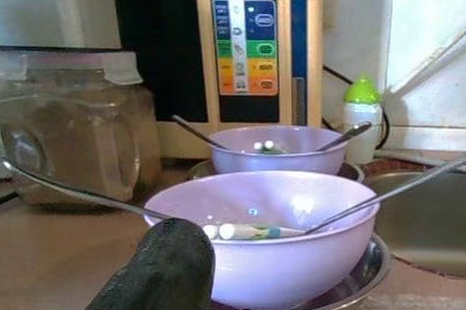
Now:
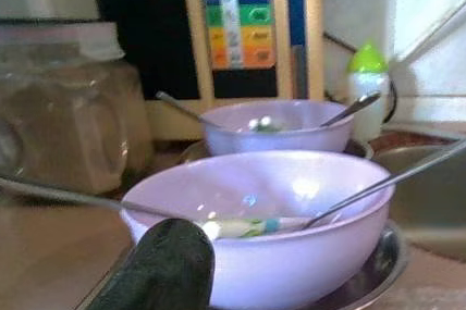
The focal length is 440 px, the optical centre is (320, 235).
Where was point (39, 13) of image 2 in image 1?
[71, 42]
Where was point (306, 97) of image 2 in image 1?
[305, 124]
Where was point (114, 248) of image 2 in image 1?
[129, 253]
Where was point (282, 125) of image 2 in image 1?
[282, 148]
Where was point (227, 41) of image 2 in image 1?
[234, 71]
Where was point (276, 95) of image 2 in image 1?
[277, 120]
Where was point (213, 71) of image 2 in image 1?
[221, 97]
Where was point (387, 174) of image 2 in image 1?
[375, 194]
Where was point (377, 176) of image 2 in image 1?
[366, 195]
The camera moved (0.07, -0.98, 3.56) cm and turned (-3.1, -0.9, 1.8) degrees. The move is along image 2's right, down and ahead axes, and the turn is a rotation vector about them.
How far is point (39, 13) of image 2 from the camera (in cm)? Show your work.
In image 1: (71, 42)
Lens distortion: small
With the camera's turn undone = (71, 42) rotated by (3.1, 0.9, -1.8) degrees = (68, 23)
Shift in x = 68 − 39 = 29 px
Pixels from centre = 68 − 320 = -252 px
Depth = (focal length × move right − pixels from centre × move ahead) ÷ shift = (440 × 0.07 − (-252) × 3.56) ÷ 29 = (30.8 − (-897.12)) ÷ 29 = 927.92 ÷ 29 = 32.0 cm
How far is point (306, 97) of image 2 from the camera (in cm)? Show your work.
In image 1: (305, 124)
Lens distortion: small
With the camera's turn undone = (305, 124) rotated by (3.1, 0.9, -1.8) degrees = (308, 99)
Shift in x = 308 − 306 = 2 px, too small to triangulate
Estimated depth ≈ 48.6 cm
